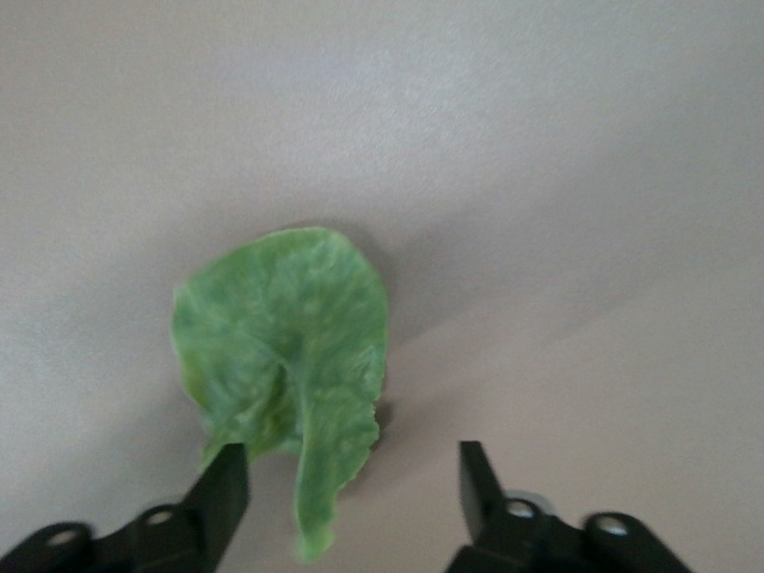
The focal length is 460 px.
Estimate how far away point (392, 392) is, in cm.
22.0
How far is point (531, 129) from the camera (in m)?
0.20
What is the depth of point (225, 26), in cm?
18.4
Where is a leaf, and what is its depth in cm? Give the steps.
Location: (279, 325)
Edge pixels: (189, 394), (379, 394)
Span in the image = 379 − 189 = 190 px
True span ≈ 8.2 cm
Depth = focal length × true span / span in the image = 460 × 8.2 / 190 = 19.9 cm
